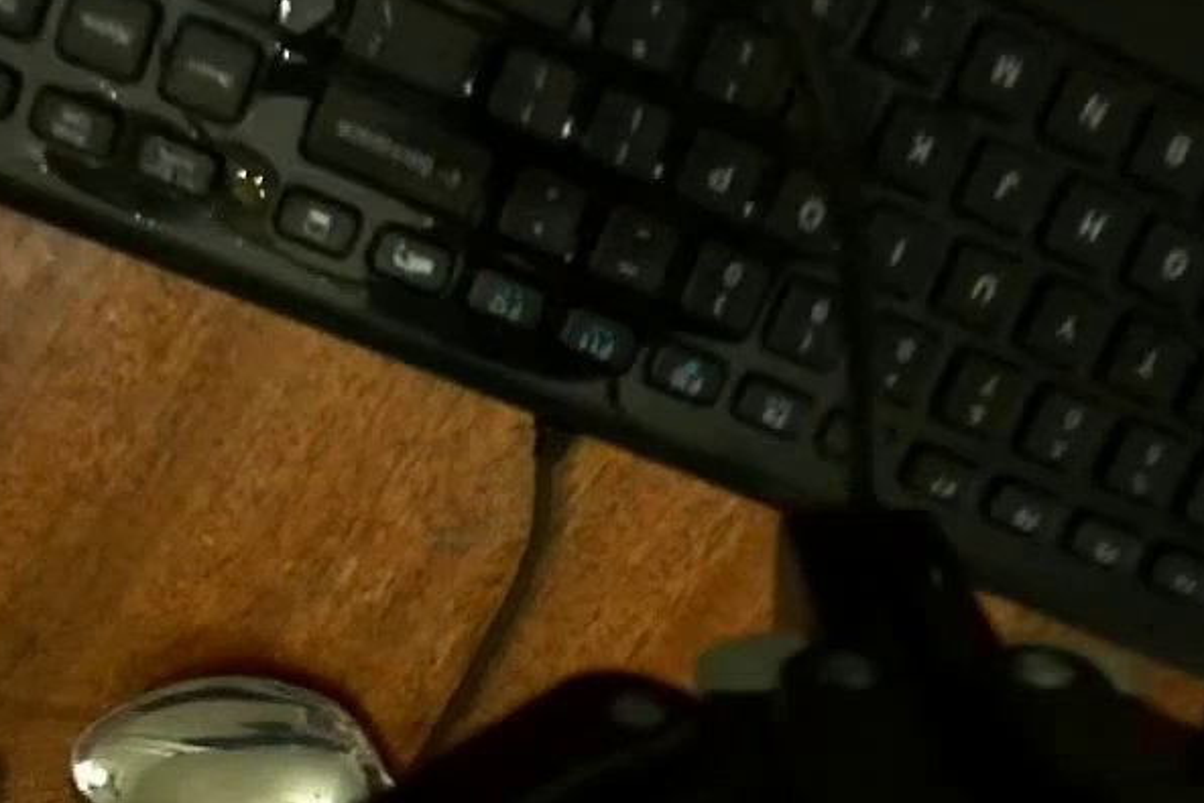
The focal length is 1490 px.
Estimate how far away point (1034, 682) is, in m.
0.126
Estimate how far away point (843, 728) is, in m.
0.118
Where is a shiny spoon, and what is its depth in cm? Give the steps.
Pixel: (228, 763)
Edges: (72, 766), (385, 766)
Size in pixels = 385 − 72 = 313 px
Real size ≈ 6.5 cm
Distance from the camera = focal length × real size ÷ size in pixels = 1490 × 6.5 ÷ 313 = 30.9 cm
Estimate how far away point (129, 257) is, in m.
0.283
